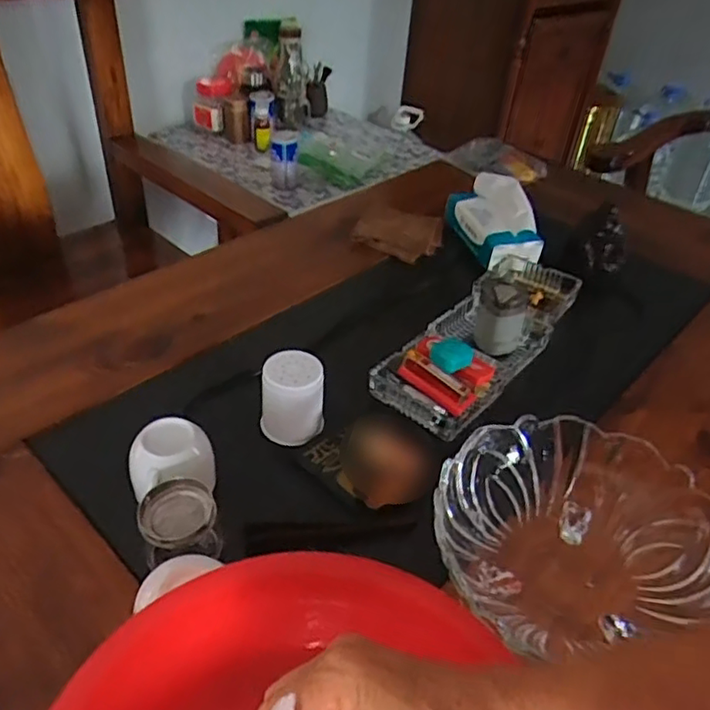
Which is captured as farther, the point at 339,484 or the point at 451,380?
the point at 451,380

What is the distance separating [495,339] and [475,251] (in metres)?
0.215

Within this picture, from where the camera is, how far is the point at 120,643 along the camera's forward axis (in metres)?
0.393

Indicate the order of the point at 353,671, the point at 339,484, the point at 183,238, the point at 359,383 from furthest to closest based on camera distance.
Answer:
1. the point at 183,238
2. the point at 359,383
3. the point at 339,484
4. the point at 353,671

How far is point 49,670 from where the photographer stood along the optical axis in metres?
0.461

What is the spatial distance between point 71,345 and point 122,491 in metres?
0.228

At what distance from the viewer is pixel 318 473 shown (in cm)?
62.3

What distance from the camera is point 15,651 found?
0.473 m

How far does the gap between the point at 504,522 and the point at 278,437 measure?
0.245m

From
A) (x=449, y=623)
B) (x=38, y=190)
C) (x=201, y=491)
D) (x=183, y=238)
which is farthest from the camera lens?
(x=183, y=238)

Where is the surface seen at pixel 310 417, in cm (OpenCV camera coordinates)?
(-4.6, 6.5, 64.7)

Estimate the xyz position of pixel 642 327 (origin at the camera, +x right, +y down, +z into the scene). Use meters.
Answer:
(0.476, -0.045, 1.028)

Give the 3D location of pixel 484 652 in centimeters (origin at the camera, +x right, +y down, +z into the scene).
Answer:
(8.4, 19.3, 40.3)

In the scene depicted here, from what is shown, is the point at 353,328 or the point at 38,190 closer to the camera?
the point at 353,328

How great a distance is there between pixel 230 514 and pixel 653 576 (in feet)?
1.191

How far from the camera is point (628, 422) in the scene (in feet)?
2.289

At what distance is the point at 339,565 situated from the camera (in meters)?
0.441

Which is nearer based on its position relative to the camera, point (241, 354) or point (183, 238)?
point (241, 354)

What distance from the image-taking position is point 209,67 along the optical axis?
5.775 ft

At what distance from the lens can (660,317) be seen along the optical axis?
3.322 ft

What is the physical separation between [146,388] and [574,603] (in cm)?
48.3

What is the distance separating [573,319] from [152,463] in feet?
2.346

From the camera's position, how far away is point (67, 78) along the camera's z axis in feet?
4.721
